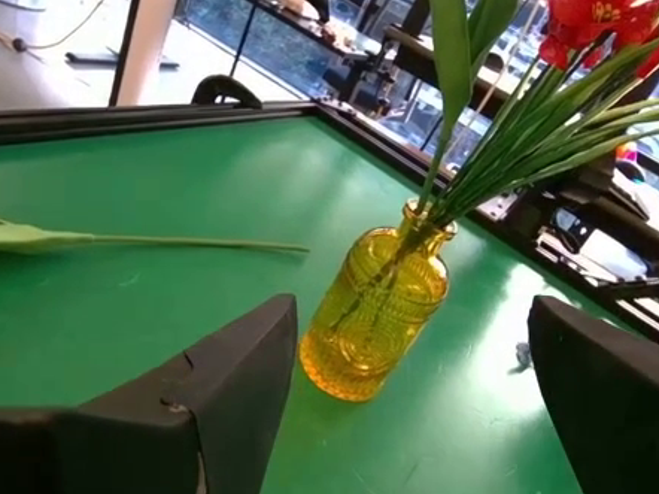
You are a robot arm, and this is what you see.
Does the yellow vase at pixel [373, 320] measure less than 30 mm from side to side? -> No
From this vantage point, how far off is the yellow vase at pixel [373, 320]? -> 28.9 cm
